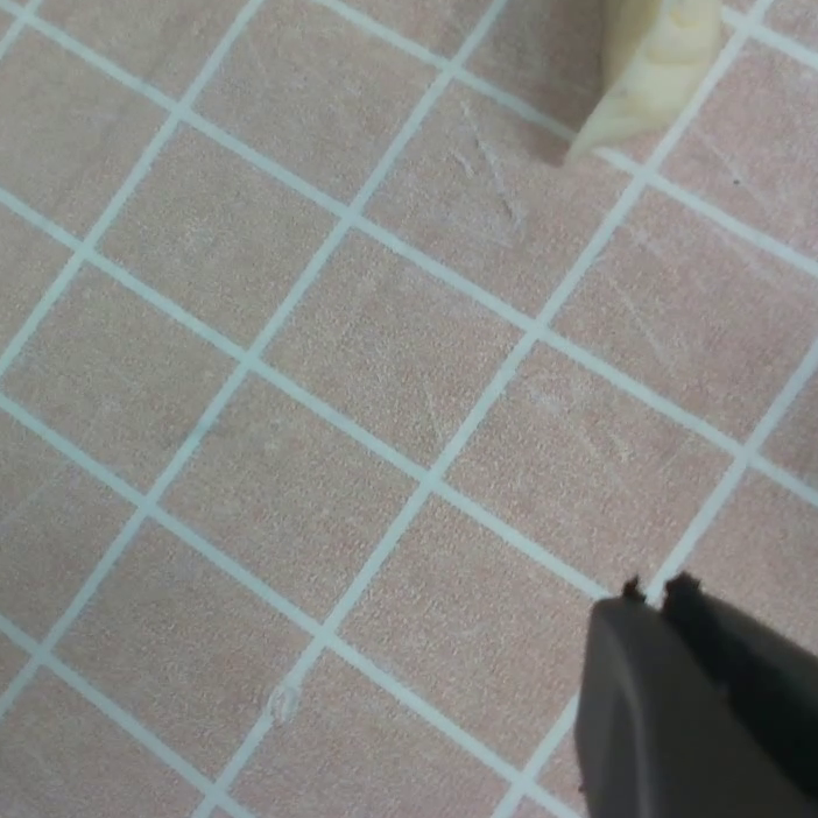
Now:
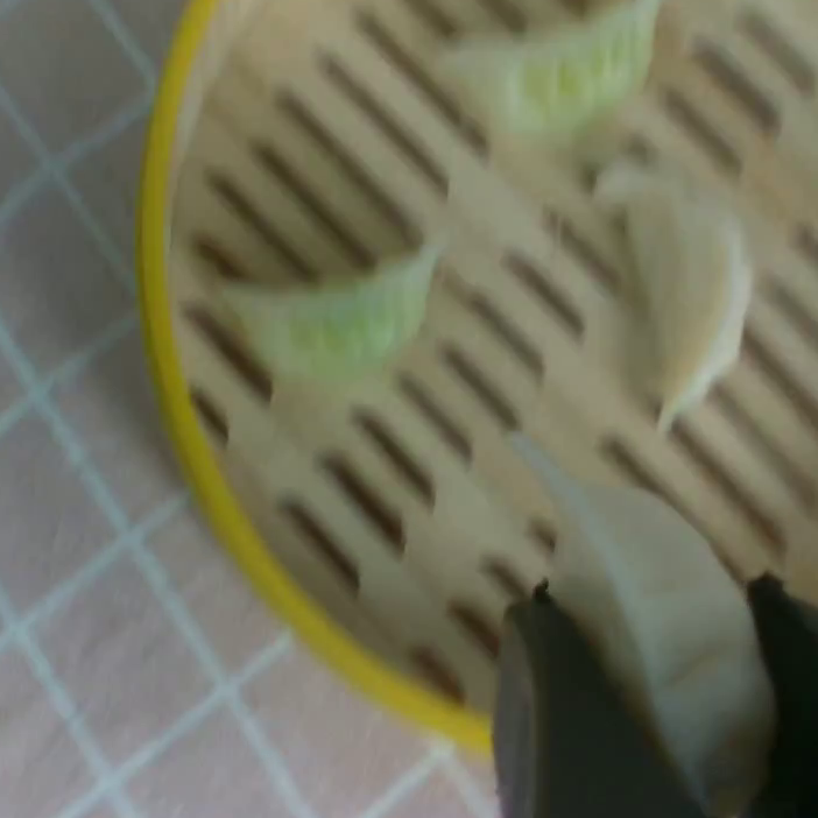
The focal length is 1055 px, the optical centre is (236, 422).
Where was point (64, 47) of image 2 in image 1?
out of view
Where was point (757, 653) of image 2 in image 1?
on the gripper
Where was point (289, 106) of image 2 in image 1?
out of view
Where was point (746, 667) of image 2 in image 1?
on the gripper
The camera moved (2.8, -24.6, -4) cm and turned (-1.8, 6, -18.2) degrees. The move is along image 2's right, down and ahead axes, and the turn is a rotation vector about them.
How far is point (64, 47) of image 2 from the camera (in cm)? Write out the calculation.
In image 1: out of view, so can't triangulate
Depth by eye ≈ 32.7 cm
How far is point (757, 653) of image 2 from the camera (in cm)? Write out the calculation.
In image 1: it moves with the camera, so can't triangulate
Depth by eye ≈ 9.8 cm
